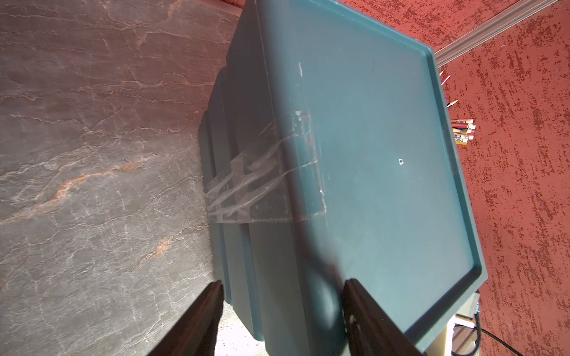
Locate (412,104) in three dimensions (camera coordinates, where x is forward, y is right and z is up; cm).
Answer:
(16.3, 10.7, 5.5)

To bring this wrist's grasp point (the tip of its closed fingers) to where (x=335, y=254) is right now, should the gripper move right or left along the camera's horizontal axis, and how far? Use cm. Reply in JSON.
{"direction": "right", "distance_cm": 2.6}

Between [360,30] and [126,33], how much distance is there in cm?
30.2

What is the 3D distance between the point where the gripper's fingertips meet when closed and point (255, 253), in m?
0.041

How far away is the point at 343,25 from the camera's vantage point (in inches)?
5.18

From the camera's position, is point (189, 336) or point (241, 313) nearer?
point (189, 336)

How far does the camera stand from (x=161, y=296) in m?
0.239

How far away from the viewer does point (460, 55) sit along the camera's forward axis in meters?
0.591

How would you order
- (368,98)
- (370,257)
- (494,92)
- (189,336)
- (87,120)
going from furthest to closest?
(494,92), (87,120), (368,98), (370,257), (189,336)

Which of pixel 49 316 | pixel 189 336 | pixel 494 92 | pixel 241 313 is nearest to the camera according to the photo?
pixel 189 336

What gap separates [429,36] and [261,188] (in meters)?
0.702

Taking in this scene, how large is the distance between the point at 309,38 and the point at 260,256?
0.124 metres

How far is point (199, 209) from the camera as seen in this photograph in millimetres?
275

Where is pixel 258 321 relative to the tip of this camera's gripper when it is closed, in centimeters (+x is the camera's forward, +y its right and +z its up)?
(4.7, -1.8, -4.7)

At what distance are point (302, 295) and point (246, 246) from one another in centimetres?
7.2

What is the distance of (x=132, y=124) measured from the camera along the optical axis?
252 mm

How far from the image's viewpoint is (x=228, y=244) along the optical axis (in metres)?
0.189

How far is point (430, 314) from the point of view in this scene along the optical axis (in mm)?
129

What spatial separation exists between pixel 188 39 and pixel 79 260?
305mm

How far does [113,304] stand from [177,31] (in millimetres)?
347

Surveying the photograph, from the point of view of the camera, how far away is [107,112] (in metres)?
0.242

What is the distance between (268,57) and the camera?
0.099m

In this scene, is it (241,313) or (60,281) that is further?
(60,281)

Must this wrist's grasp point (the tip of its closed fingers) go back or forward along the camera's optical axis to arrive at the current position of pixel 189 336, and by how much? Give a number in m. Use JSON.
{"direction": "back", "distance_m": 0.032}

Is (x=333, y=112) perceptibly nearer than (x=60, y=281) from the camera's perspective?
Yes

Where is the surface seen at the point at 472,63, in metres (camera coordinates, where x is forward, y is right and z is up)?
(0.571, 0.546, 0.302)

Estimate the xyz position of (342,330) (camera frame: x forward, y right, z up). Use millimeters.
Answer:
(86, 26, -62)
